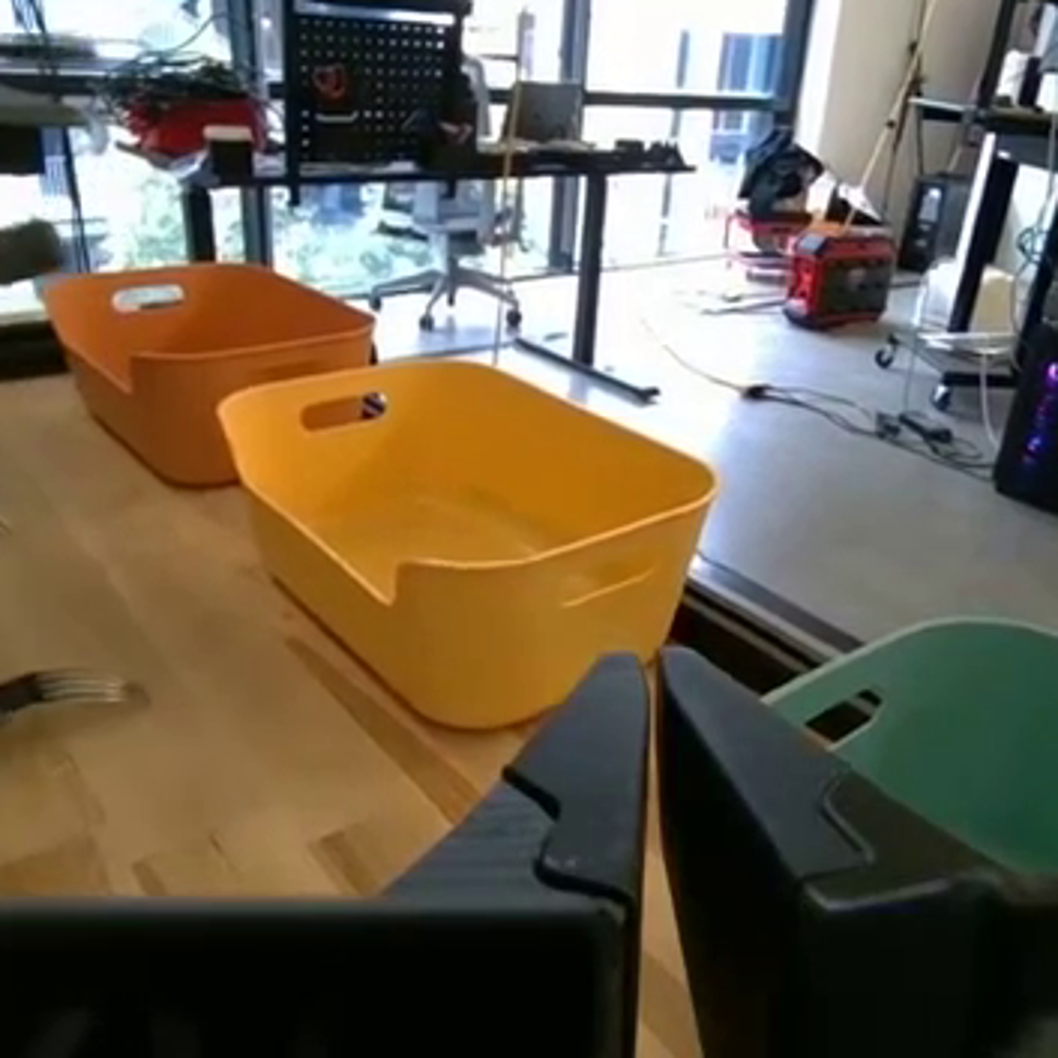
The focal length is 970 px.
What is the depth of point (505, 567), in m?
0.31
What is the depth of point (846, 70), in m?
5.27
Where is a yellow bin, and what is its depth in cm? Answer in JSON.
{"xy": [475, 523], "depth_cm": 49.7}
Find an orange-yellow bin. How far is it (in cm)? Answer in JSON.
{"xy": [142, 358], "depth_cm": 48.9}
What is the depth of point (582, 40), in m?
4.42
